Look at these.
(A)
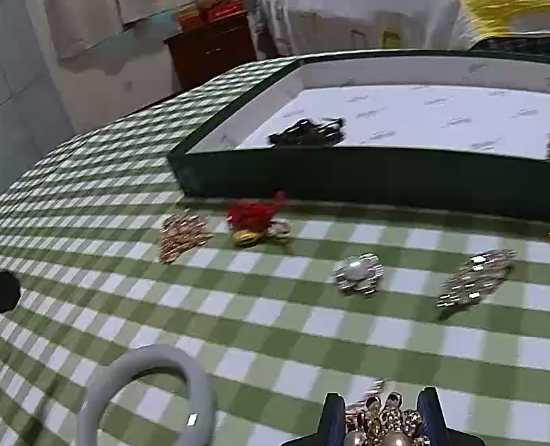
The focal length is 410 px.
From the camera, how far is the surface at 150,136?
18.4 inches
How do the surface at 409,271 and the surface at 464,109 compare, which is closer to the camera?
the surface at 409,271
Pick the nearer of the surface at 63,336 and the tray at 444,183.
the tray at 444,183
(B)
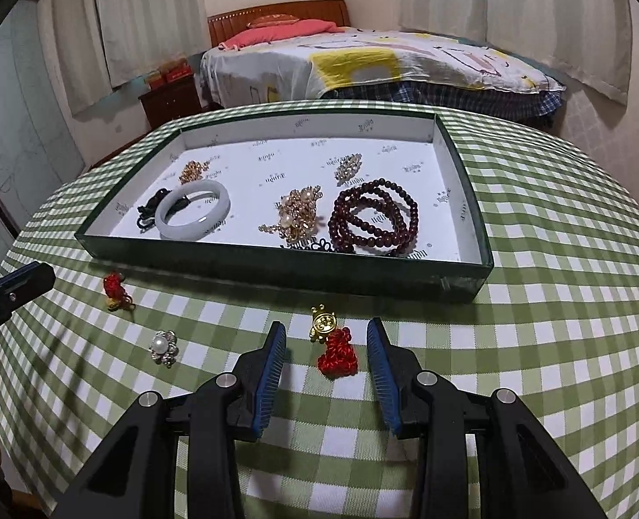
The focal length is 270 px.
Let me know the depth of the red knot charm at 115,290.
6.2 inches
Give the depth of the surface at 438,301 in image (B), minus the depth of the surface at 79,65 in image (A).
-84.9 inches
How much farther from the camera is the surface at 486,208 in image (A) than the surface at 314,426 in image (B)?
3.1 inches
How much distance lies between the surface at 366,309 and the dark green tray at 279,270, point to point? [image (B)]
2.0 inches
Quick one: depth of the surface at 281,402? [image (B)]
4.6 inches
